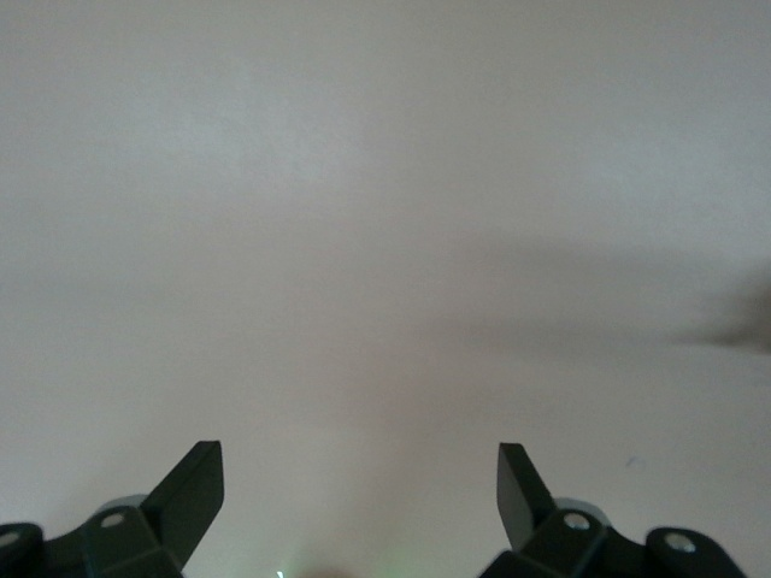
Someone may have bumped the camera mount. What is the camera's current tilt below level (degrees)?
78°
